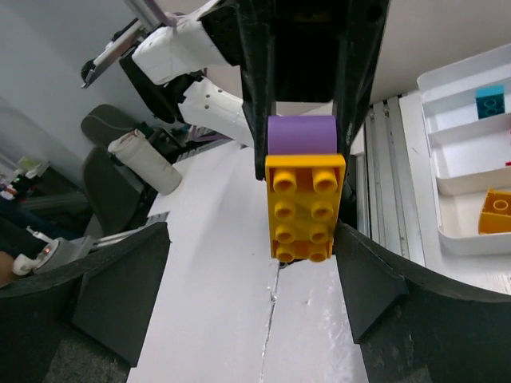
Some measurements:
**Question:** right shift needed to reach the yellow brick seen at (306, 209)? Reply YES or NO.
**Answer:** YES.

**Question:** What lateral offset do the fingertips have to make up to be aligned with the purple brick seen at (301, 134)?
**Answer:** Measured sideways from the fingers, the position of the purple brick seen at (301, 134) is 0.024 m to the right.

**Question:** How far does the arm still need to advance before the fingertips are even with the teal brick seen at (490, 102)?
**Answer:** The gripper's remaining advance to be level with the teal brick seen at (490, 102) is 0.288 m.

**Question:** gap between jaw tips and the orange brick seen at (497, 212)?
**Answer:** The separation between the fingertips and the orange brick seen at (497, 212) measures 0.330 m.

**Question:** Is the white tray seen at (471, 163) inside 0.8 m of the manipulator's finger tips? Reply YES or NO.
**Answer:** YES.

